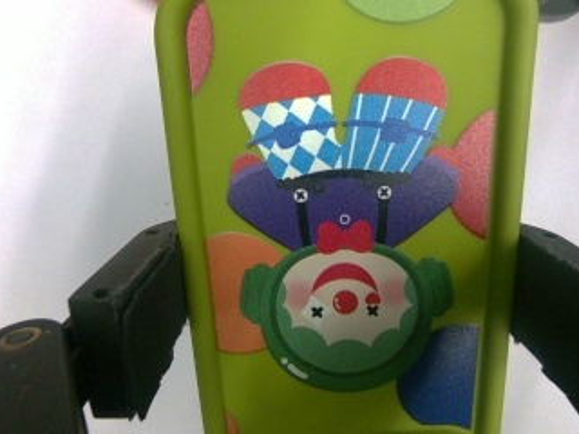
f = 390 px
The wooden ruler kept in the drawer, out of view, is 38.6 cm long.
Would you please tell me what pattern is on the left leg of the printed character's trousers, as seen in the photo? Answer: Blue and white diamonds
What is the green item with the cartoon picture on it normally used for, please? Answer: Protecting a phone
What's the camera's distance to the case at x=342, y=136, in cm? Round it. Answer: about 8 centimetres
Which one is less deep in the scene, point x=46, y=382 or point x=431, y=201? Answer: point x=46, y=382
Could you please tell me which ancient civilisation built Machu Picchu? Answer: The Inca
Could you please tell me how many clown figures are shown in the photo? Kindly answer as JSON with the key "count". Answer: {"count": 1}
Is point x=35, y=199 more remote from the camera than point x=507, y=93? Answer: yes
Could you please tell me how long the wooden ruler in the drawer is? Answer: 38.6 cm
